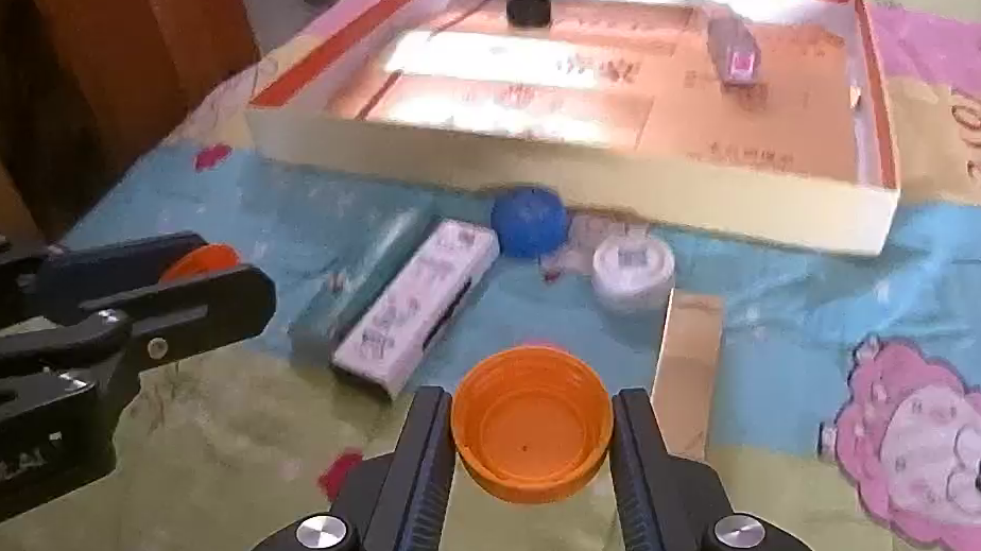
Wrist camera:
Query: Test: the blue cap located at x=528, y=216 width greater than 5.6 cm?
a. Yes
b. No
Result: b
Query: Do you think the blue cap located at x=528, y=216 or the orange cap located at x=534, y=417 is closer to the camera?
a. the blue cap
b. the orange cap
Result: b
